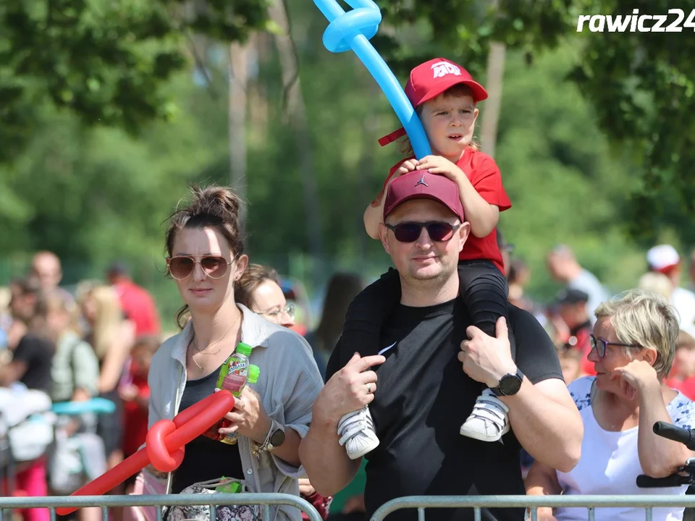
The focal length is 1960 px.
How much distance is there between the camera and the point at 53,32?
49.7ft

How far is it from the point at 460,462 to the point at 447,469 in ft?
0.16

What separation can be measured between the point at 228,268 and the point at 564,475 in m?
1.66

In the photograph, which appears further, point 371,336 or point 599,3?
point 599,3

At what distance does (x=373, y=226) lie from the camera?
7222 millimetres

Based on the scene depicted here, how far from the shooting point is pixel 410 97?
24.8 ft

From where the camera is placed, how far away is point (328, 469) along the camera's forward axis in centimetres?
672

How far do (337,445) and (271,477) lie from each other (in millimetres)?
846

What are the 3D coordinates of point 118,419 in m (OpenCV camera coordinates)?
(-2.08, 1.44, 17.75)

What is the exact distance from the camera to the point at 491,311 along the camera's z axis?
659cm

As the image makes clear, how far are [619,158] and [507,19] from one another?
54.8 inches

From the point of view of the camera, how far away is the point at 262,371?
7452 millimetres

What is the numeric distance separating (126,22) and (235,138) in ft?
206

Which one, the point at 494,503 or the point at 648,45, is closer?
the point at 494,503

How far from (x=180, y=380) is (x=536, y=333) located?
5.21 ft

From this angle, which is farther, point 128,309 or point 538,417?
point 128,309

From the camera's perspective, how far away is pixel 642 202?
1422 cm

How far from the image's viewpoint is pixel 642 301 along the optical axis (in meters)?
8.08

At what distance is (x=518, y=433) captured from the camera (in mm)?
6375

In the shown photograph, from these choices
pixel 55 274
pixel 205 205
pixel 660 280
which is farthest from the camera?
pixel 55 274

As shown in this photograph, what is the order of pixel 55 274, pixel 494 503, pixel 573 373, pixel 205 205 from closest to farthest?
1. pixel 494 503
2. pixel 205 205
3. pixel 573 373
4. pixel 55 274

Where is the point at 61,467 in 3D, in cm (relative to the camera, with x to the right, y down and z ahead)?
(-232, 168, 1588)

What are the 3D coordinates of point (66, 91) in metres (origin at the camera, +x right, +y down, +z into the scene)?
(-2.19, -1.31, 15.24)
